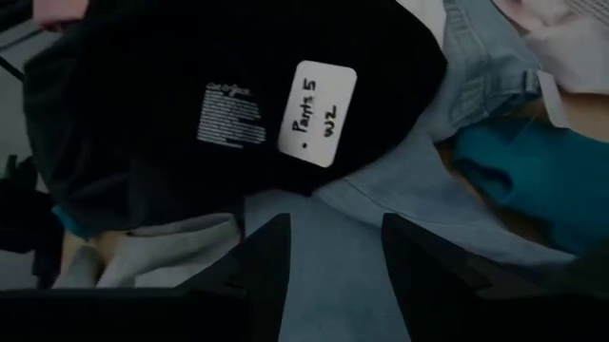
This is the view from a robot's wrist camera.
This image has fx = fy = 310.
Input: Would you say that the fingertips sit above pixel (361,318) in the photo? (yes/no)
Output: Yes.
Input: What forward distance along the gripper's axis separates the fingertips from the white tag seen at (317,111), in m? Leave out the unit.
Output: 0.06
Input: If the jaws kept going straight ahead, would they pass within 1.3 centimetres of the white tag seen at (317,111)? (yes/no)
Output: No.
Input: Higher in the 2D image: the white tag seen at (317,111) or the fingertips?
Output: The white tag seen at (317,111).
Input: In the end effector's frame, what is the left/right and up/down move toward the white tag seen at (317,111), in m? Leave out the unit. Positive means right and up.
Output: (-0.01, 0.03)
